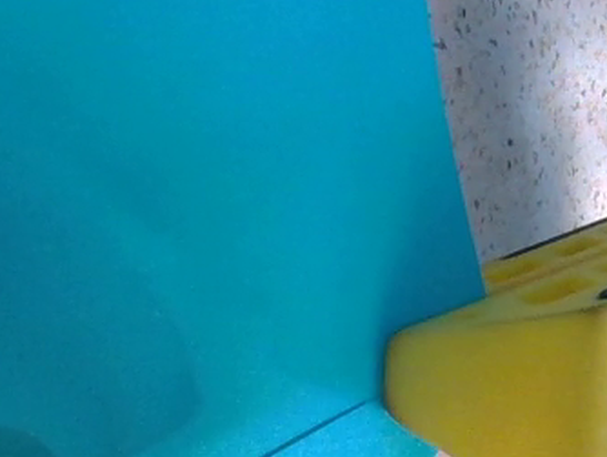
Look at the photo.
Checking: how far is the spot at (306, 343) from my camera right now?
11.5 cm
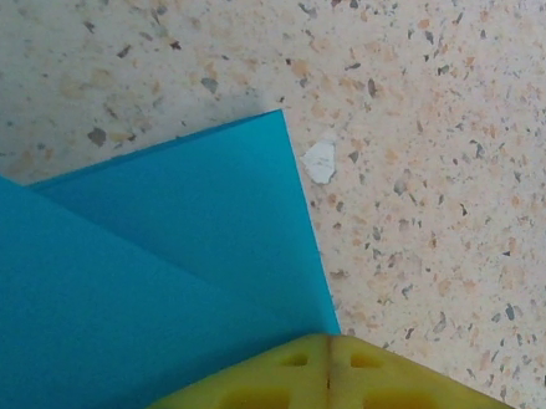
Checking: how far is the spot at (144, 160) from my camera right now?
7.5 cm
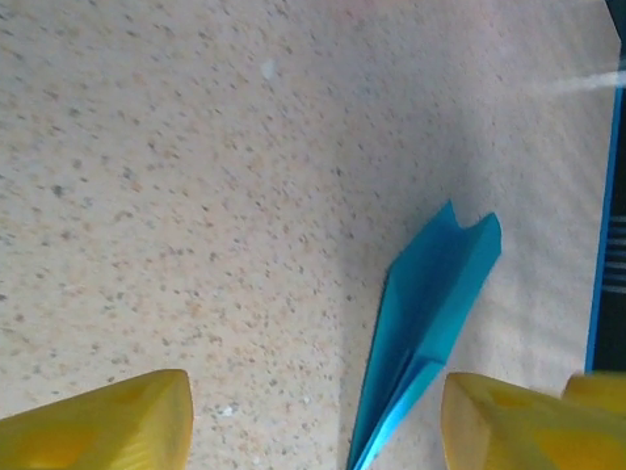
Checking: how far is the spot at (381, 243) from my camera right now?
32.7 cm
